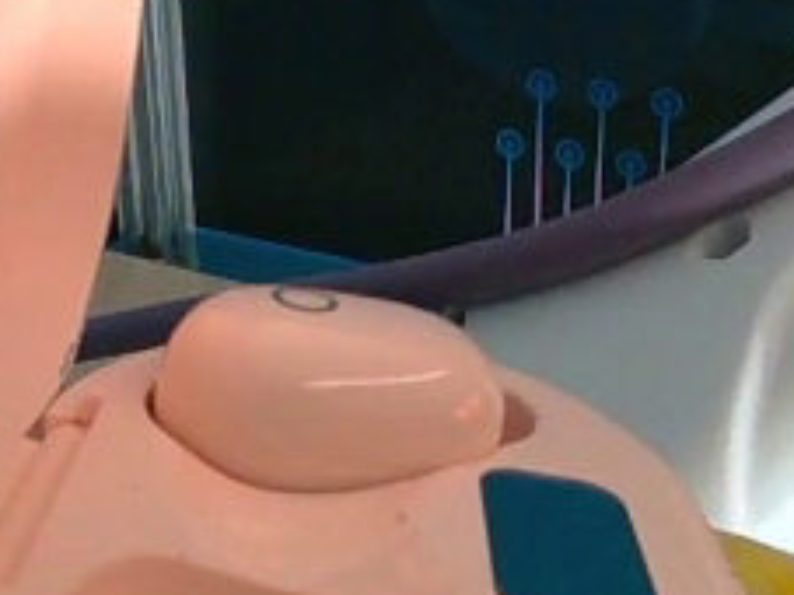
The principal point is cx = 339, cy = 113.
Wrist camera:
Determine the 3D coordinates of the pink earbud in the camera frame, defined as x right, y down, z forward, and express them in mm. -2, 17, 87
